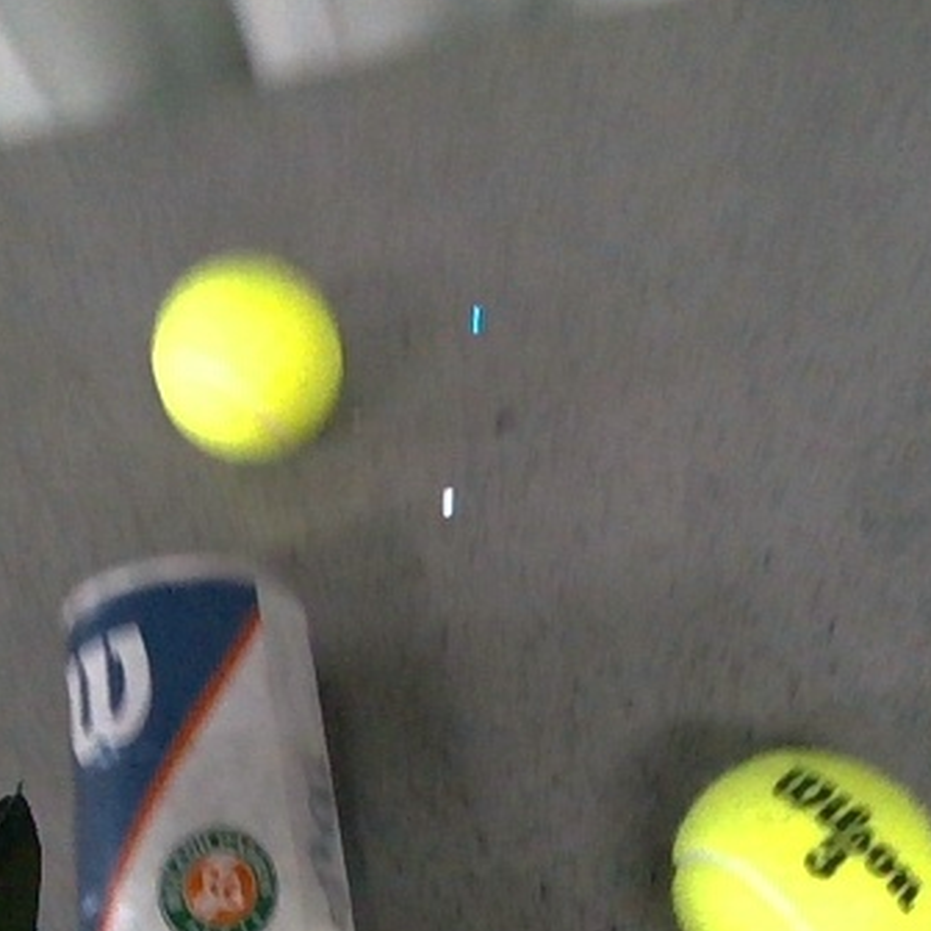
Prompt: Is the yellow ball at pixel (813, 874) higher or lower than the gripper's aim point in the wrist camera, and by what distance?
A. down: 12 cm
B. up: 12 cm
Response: A

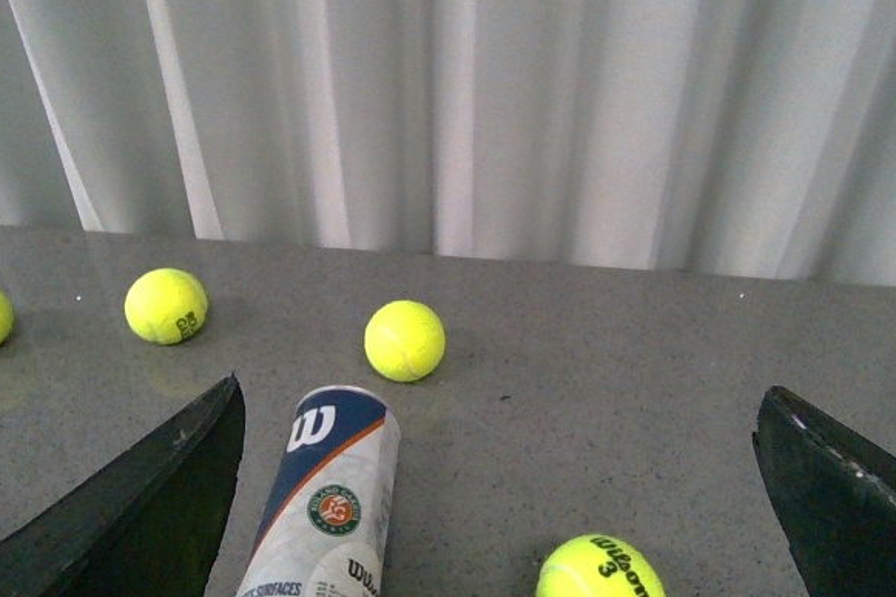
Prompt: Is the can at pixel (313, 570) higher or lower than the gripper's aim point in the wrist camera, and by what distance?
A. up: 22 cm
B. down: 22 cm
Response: B

